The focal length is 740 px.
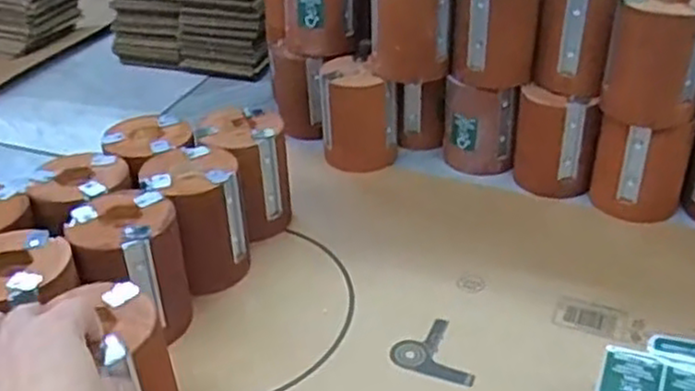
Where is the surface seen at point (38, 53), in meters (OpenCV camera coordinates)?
(-0.452, -0.208, 1.074)

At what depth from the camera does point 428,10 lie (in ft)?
2.198

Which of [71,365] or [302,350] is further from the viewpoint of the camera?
[302,350]

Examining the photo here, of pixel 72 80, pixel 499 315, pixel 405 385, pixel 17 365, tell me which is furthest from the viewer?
pixel 72 80

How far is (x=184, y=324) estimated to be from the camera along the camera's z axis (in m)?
0.573

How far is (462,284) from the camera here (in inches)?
24.18

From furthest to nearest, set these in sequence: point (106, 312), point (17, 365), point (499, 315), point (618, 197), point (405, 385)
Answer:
point (618, 197), point (499, 315), point (405, 385), point (106, 312), point (17, 365)

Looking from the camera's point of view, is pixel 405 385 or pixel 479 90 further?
pixel 479 90

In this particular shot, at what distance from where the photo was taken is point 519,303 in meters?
0.591

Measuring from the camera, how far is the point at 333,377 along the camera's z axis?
20.73 inches

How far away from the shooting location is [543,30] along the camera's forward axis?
67.0 cm

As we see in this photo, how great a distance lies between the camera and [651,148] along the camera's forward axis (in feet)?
2.084

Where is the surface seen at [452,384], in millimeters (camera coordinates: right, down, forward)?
(74, 133, 521)

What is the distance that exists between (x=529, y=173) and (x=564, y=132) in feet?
0.197

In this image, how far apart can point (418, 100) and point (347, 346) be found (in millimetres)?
318

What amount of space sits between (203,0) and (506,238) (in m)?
0.487

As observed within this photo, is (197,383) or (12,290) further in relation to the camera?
(197,383)

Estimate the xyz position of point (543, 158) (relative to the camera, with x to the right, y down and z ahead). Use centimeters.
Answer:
(18.7, -3.6, 70.2)

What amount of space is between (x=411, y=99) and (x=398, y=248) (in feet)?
0.598

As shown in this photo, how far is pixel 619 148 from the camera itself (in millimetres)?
653

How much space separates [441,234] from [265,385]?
253 mm

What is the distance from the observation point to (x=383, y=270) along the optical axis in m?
0.637

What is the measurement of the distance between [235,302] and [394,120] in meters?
0.279
